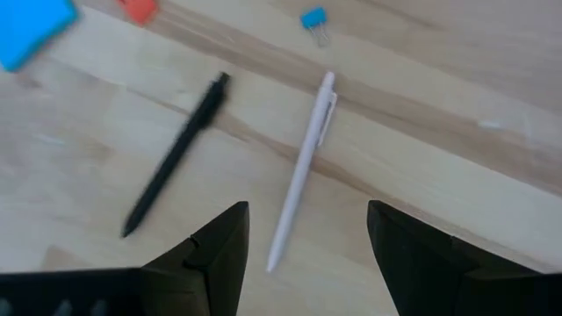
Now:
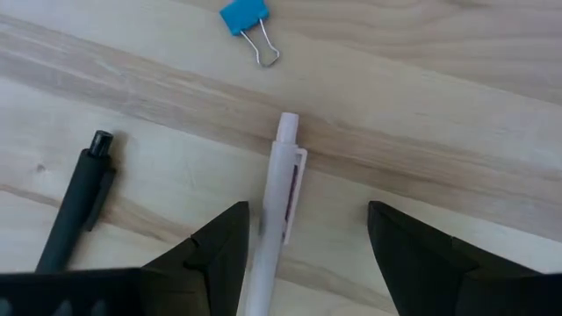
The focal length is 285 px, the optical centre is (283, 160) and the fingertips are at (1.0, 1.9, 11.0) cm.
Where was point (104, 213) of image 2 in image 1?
[213, 121]
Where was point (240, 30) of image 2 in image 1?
[309, 26]
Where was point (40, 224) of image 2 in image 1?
[175, 124]
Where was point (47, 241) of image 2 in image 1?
[177, 135]
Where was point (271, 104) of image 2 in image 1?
[321, 68]
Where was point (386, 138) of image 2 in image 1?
[383, 94]
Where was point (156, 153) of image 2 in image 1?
[250, 88]
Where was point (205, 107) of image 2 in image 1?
[282, 65]
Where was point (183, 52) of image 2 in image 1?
[274, 34]
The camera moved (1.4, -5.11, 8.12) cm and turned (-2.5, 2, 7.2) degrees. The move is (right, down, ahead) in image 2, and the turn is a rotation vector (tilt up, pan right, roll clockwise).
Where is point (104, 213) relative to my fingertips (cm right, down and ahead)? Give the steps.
Same point in image 1: (213, 121)
Lens distortion: small
With the camera's turn undone = (213, 121) rotated by (2.5, -2, -7.2) degrees = (197, 118)
Shift in y = 118 - 213 = -95 px
Pixels from centre = 118 - 160 = -42 px
Depth = (focal length * move down - pixels from centre * move ahead) / shift = (285 * (-5.11) - (-42) * 8.12) / (-95) = (-1456.35 - (-341.04)) / (-95) = -1115.31 / (-95) = 11.7 cm
Right of the camera = (x - centre x) * depth / focal length = (104 - 283) * 11.7 / 285 = -7.3 cm
Down from the camera = (y - centre y) * depth / focal length = (213 - 160) * 11.7 / 285 = 2.2 cm
From the fingertips = (right, down, depth) - fingertips = (-7.3, 2.2, 11.7) - (1.0, 1.9, 11.0) = (-8.3, 0.3, 0.7) cm
Would the fingertips close on that exact spot? no
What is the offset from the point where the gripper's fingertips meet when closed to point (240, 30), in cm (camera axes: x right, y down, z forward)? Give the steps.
Same point in image 1: (309, 26)
Lens distortion: small
With the camera's turn undone = (309, 26) rotated by (2.5, -2, -7.2) degrees = (281, 9)
Shift in x = 281 - 240 = 41 px
Pixels from centre = 281 - 283 = -2 px
Depth = (focal length * move right - pixels from centre * move ahead) / shift = (285 * 1.4 - (-2) * 8.12) / 41 = (399 - (-16.24)) / 41 = 415.24 / 41 = 10.1 cm
Right of the camera = (x - centre x) * depth / focal length = (240 - 283) * 10.1 / 285 = -1.5 cm
Down from the camera = (y - centre y) * depth / focal length = (30 - 160) * 10.1 / 285 = -4.6 cm
From the fingertips = (right, down, depth) - fingertips = (-1.5, -4.6, 10.1) - (1.0, 1.9, 11.0) = (-2.5, -6.5, -0.9) cm
Would the fingertips close on that exact spot? no
